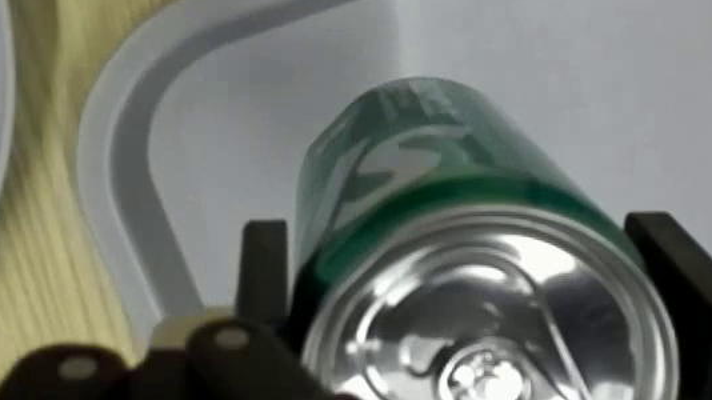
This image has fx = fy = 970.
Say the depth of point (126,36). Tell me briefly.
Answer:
I'd estimate 27.0 cm.
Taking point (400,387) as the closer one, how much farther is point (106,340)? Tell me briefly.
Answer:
Roughly 17.9 cm farther from the camera.
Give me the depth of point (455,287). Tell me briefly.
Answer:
Somewhere near 14.1 cm.
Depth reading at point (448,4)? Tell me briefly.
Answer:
Around 29.2 cm.
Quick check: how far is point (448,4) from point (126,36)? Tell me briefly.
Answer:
Straight line: 9.6 cm.
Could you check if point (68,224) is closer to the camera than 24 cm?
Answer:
no
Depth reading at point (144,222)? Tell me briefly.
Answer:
The camera is 29.8 cm from point (144,222).
